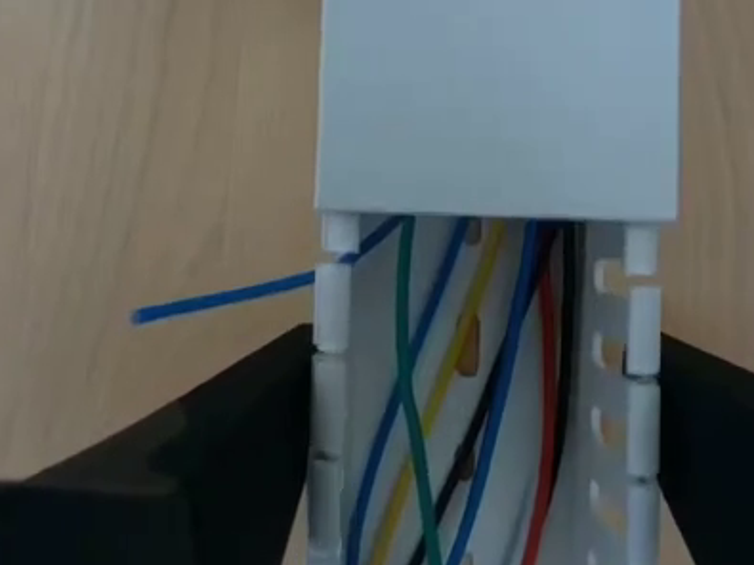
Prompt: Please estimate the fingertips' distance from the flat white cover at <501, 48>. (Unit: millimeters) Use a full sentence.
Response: The gap between the jaw tips and the flat white cover at <501, 48> is about 53 millimeters.

